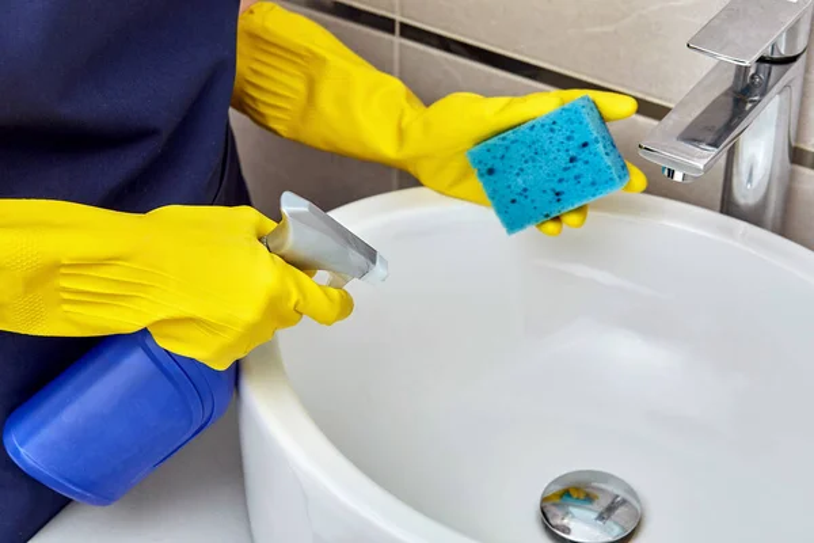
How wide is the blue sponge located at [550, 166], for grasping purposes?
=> 7.2 cm
